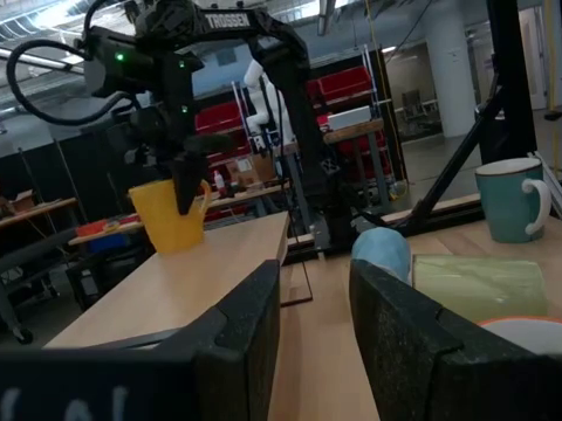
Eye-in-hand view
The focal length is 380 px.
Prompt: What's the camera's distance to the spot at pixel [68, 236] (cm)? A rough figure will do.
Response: Its depth is about 342cm.

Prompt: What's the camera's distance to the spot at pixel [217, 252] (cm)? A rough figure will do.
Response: Its depth is about 46cm.

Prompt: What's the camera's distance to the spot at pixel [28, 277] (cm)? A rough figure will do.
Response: Its depth is about 327cm.

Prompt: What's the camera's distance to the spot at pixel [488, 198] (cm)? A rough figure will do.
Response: Its depth is about 60cm.

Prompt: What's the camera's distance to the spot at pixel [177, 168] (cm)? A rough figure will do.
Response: Its depth is about 49cm.

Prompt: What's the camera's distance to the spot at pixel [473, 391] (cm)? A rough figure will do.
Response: Its depth is about 5cm.

